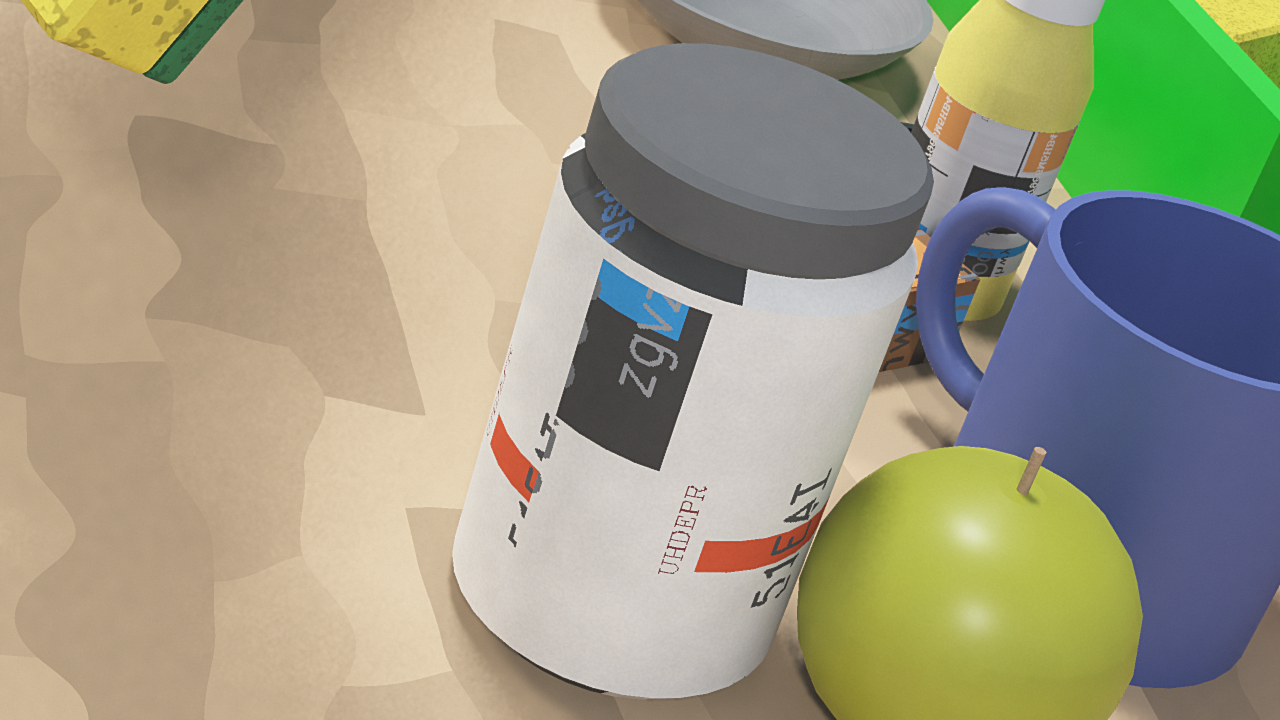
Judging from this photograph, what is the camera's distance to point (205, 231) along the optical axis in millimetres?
579

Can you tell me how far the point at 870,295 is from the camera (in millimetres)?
426

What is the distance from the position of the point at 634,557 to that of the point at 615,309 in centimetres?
5.3

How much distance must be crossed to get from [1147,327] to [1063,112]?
7.8cm

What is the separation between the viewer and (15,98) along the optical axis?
23.97 inches

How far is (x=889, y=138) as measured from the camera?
0.44 meters

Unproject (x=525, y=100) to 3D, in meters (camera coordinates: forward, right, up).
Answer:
(0.689, -0.035, 0.079)

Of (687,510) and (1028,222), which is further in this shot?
(1028,222)

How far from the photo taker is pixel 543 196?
2.107 feet

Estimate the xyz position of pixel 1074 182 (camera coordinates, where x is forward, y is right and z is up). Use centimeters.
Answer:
(73.5, 14.1, 5.7)

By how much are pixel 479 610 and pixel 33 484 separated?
9.8 centimetres

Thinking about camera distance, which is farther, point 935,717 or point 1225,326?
point 1225,326

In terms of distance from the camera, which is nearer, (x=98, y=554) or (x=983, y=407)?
(x=98, y=554)

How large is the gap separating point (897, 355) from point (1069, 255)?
0.260ft

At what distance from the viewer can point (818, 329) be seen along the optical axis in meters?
0.42

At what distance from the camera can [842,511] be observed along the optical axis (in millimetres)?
464

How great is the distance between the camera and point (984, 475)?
1.501 ft
